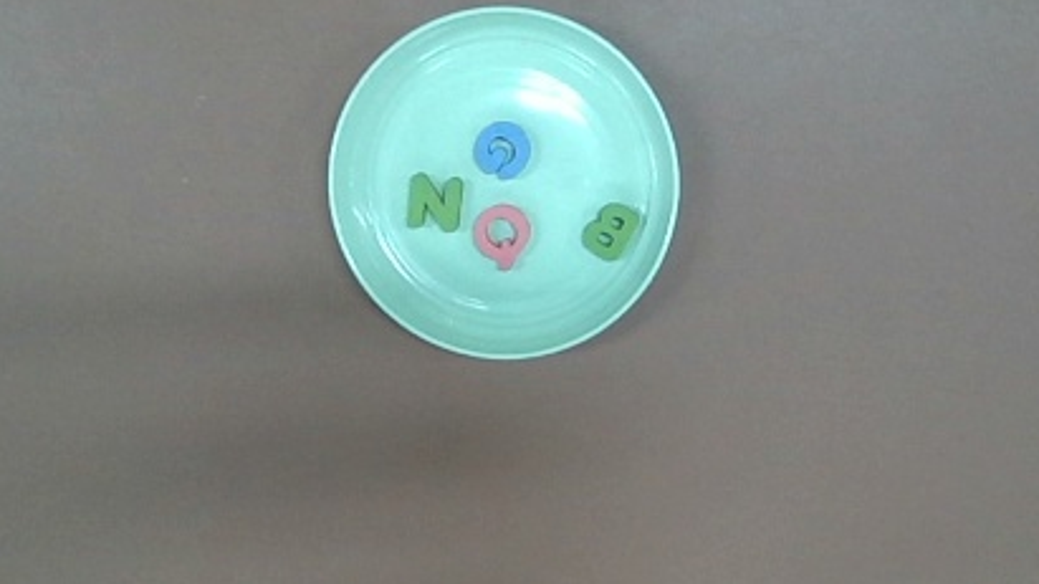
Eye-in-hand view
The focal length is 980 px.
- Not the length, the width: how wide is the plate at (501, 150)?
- It's about 7.8 inches across.
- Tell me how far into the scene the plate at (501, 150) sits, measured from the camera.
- Its depth is about 22.4 inches.
